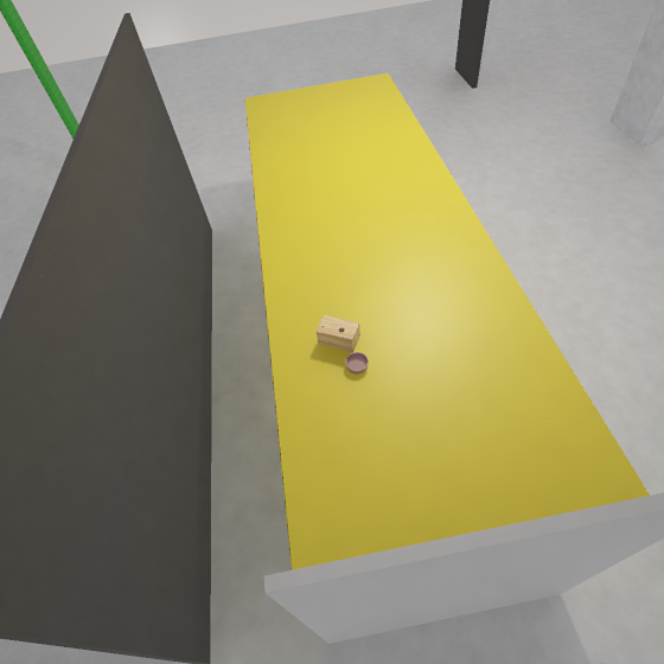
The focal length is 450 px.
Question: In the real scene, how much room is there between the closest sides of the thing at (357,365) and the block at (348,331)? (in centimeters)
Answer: 1.1 centimetres.

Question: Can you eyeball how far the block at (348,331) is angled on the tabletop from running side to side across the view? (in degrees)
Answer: 21 deg.

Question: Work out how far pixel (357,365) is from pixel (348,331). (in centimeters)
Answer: 8.1 centimetres.

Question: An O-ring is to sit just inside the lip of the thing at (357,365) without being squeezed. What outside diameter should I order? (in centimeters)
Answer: 4.7 centimetres.

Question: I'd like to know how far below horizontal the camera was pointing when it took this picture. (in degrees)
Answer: 51 deg.

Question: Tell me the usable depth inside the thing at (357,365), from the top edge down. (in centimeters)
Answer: 1.2 centimetres.

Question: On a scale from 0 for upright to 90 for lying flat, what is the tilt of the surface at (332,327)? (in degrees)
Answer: 89 deg.

